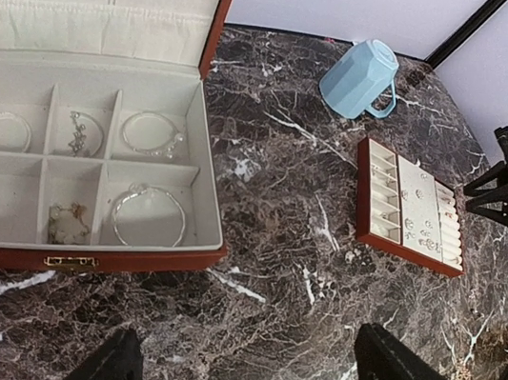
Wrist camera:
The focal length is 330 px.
How far must the end effector travel sideways and vertically to aim directly at the light-blue mug at (363, 73)?
a. right: 16.0 centimeters / up: 4.3 centimeters b. right: 16.0 centimeters / down: 4.3 centimeters c. left: 16.0 centimeters / down: 4.3 centimeters d. left: 16.0 centimeters / up: 4.3 centimeters
Answer: a. right: 16.0 centimeters / up: 4.3 centimeters
Is the light-blue mug at (363, 73) beyond where the jaws end up after a 81 centimeters advance along their pointing direction?
a. No b. Yes
Answer: a. No
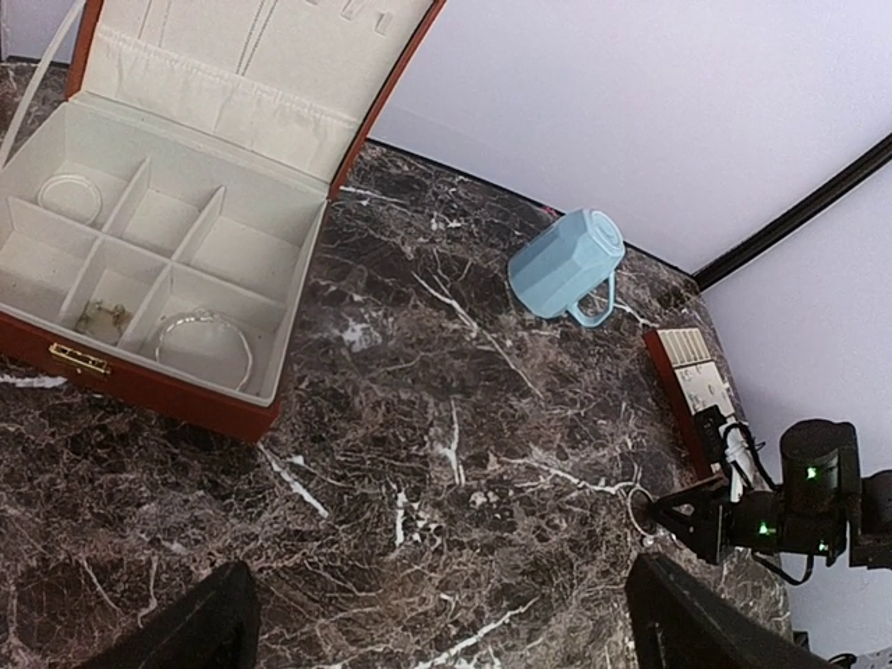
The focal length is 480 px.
How far must the end effector travel sideways and vertically to aim directly at the box at (165, 202)?
a. right: 21.3 centimeters / up: 5.1 centimeters b. left: 21.3 centimeters / down: 5.1 centimeters c. right: 21.3 centimeters / down: 5.1 centimeters d. left: 21.3 centimeters / up: 5.1 centimeters
Answer: d. left: 21.3 centimeters / up: 5.1 centimeters
Is the cream-lined tray at (141, 223) beyond where the jaws end up after a 40 centimeters advance along their pointing direction?
a. Yes b. No
Answer: b. No
